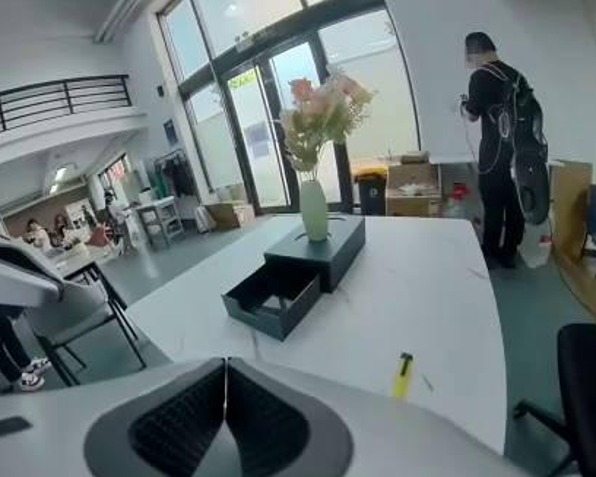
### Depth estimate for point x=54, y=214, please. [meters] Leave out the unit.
3.18

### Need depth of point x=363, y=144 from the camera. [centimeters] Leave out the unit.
286

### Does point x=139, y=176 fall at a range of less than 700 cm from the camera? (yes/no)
Yes.

